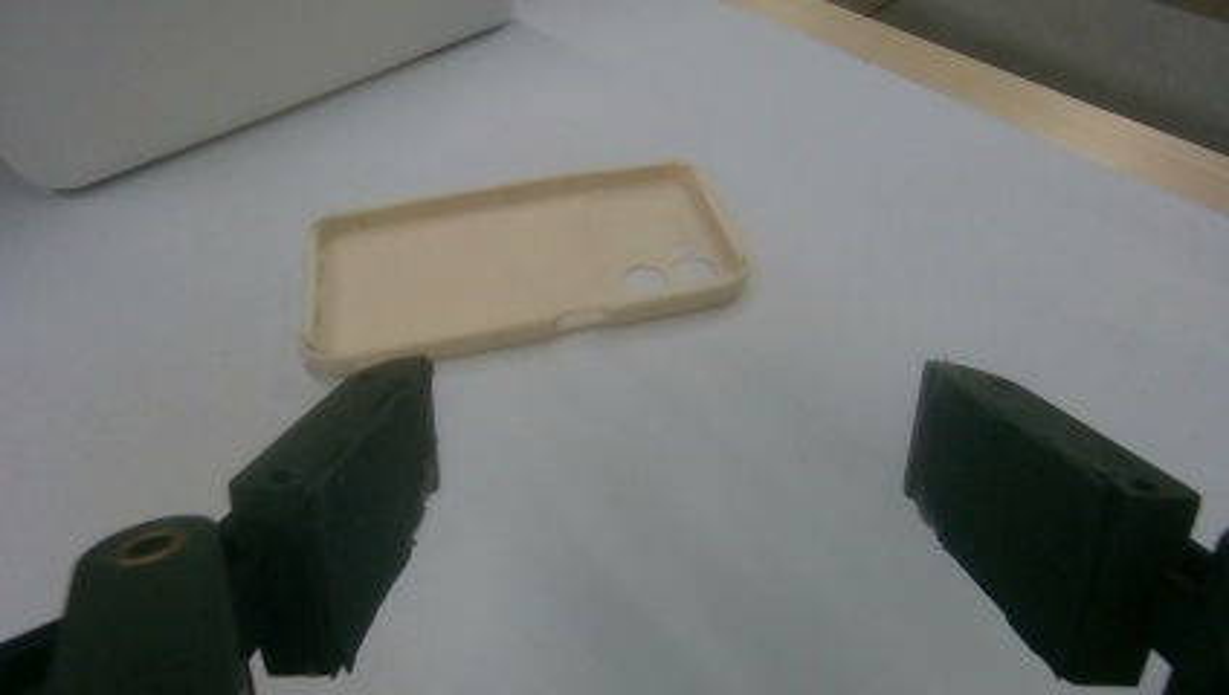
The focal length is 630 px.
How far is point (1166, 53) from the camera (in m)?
1.765
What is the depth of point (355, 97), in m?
0.333
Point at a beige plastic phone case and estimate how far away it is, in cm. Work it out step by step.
Location: (462, 273)
Opposite edges: (307, 299), (728, 230)
Size in pixels = sqrt((728 - 307)^2 + (299 - 230)^2) = 427 px
True size ≈ 17.0 cm
Depth = focal length * true size / size in pixels = 630 * 17.0 / 427 = 25.1 cm
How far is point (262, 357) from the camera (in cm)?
22.9
